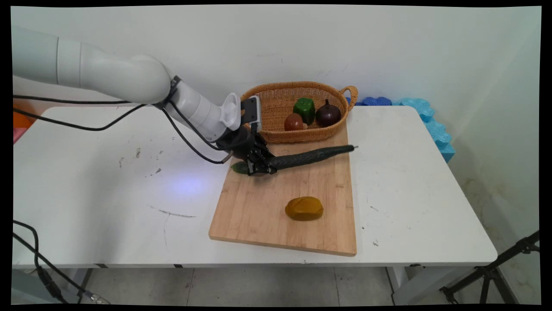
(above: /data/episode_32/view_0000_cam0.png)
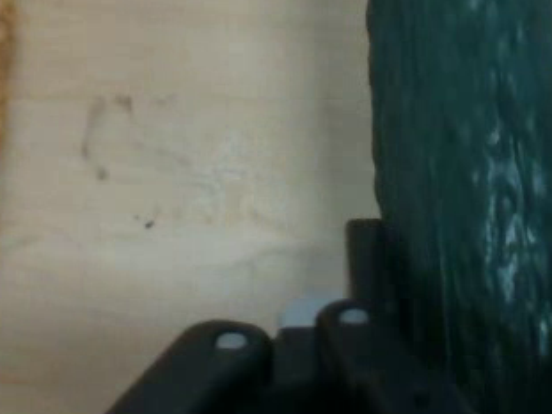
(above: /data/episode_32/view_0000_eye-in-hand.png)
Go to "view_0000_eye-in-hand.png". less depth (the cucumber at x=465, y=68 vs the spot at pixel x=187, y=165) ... the cucumber at x=465, y=68
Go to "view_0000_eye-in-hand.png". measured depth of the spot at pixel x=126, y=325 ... 254mm
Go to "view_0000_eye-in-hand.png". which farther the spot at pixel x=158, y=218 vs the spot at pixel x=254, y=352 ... the spot at pixel x=158, y=218
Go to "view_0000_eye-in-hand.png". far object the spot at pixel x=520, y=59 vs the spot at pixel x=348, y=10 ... the spot at pixel x=348, y=10
